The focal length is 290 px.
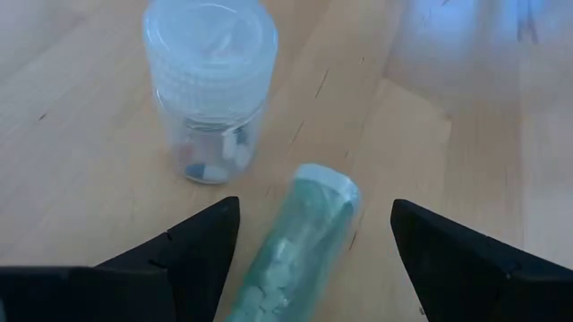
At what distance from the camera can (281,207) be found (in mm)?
119

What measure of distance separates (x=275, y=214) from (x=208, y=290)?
1.83 inches

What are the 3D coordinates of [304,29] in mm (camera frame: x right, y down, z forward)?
(9, -79, 170)

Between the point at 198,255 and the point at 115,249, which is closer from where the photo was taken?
the point at 198,255

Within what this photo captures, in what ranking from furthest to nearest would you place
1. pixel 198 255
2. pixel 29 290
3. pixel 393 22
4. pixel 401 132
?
pixel 393 22 > pixel 401 132 > pixel 198 255 > pixel 29 290

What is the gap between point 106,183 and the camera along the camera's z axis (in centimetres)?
10.6

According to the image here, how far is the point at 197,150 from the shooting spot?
9.6 cm

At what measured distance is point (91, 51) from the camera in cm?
12.8

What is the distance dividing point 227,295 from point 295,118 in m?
0.082

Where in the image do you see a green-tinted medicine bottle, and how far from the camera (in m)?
[300,241], 0.103 m

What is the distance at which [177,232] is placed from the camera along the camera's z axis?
0.254 ft

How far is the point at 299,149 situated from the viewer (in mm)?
133

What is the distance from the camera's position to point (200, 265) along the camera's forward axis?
70 mm

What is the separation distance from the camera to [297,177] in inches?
4.80

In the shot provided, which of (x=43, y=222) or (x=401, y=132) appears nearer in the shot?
(x=43, y=222)

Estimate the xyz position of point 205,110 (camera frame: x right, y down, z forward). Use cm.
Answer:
(-2.1, -1.3, 7.2)

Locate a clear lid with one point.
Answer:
[210,89]

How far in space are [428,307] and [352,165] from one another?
0.069 meters

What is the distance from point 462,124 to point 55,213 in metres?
0.198
